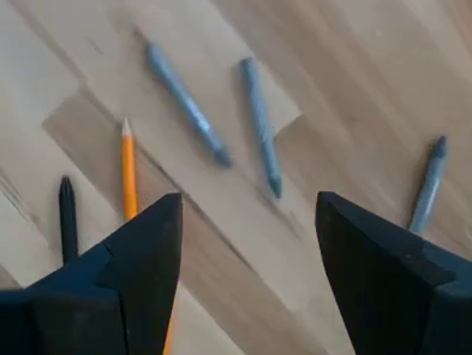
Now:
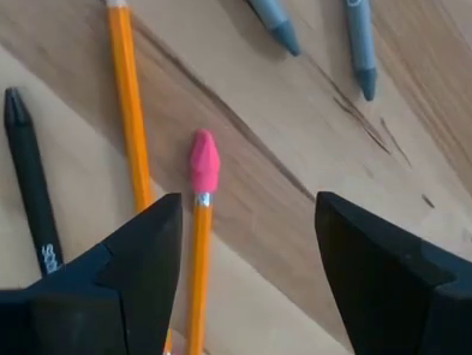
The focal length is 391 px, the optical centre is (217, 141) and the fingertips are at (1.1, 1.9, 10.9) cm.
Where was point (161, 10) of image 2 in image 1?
[152, 139]
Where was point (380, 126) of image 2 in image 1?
[290, 217]
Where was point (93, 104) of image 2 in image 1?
[110, 189]
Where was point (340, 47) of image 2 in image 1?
[259, 166]
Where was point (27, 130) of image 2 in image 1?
[70, 197]
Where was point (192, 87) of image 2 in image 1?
[168, 183]
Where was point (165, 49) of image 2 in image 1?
[154, 161]
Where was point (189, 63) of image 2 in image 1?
[167, 169]
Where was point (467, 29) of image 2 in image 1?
[345, 160]
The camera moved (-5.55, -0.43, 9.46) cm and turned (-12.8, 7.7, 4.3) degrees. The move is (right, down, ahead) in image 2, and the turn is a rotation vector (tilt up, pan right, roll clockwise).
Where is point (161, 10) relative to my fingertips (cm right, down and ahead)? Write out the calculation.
Match in image 1: (152, 139)
Lens distortion: small
With the camera's turn undone = (152, 139) rotated by (12.8, -7.7, -4.3) degrees = (90, 56)
Parallax in x = 90 - 161 = -71 px
Pixels from centre = 90 - 217 = -127 px
Depth = (focal length × move right - pixels from centre × move ahead) / parallax = (391 × (-5.55) - (-127) × 9.46) / (-71) = (-2170.05 - (-1201.42)) / (-71) = -968.63 / (-71) = 13.6 cm
Right of the camera = (x - centre x) × depth / focal length = (161 - 217) × 13.6 / 391 = -1.9 cm
Down from the camera = (y - centre y) × depth / focal length = (10 - 141) × 13.6 / 391 = -4.6 cm
Offset = (right, down, depth) - fingertips = (-1.9, -4.6, 13.6) - (1.1, 1.9, 10.9) = (-3.0, -6.5, 2.7) cm
Between the fingers? no
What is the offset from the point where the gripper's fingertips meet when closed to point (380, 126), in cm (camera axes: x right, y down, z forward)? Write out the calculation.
Match in image 1: (290, 217)
Lens distortion: small
With the camera's turn undone = (290, 217) rotated by (12.8, -7.7, -4.3) degrees = (238, 125)
Parallax in x = 238 - 380 = -142 px
Pixels from centre = 238 - 217 = 21 px
Depth = (focal length × move right - pixels from centre × move ahead) / parallax = (391 × (-5.55) - 21 × 9.46) / (-142) = (-2170.05 - 198.66) / (-142) = -2368.71 / (-142) = 16.7 cm
Right of the camera = (x - centre x) × depth / focal length = (380 - 217) × 16.7 / 391 = 7.0 cm
Down from the camera = (y - centre y) × depth / focal length = (126 - 141) × 16.7 / 391 = -0.6 cm
Offset = (right, down, depth) - fingertips = (7.0, -0.6, 16.7) - (1.1, 1.9, 10.9) = (5.9, -2.5, 5.8) cm
Between the fingers? no
